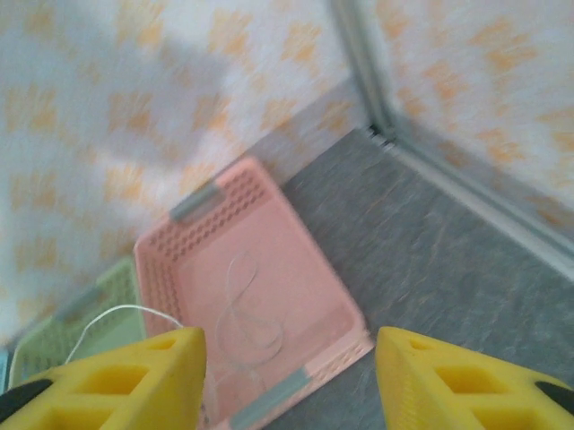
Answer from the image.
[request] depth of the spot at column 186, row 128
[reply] 0.438 m
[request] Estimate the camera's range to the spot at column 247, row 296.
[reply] 0.454 m
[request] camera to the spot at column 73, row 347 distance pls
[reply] 0.518 m
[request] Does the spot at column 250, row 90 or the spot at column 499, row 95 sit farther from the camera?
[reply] the spot at column 250, row 90
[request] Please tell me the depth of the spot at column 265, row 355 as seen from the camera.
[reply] 0.399 m
